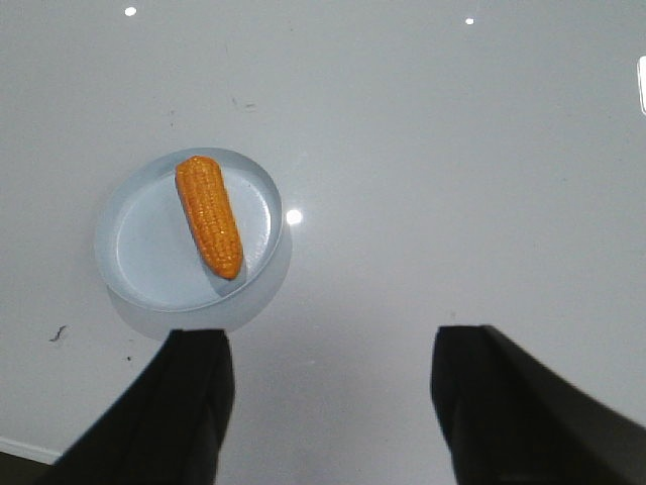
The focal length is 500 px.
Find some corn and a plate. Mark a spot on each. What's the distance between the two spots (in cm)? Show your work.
Corn: pixel (198, 176), depth ≈ 47.7 cm
Plate: pixel (151, 265), depth ≈ 48.3 cm
Offset across the image ≈ 9.7 cm
Depth offset = 48.3 - 47.7 = 0.6 cm
Straight-line distance = √(offset across the image² + depth offset²) = √(9.7² + 0.6²) = 9.7 cm
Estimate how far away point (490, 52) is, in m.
0.593
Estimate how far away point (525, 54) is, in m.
0.587
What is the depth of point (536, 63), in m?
0.579
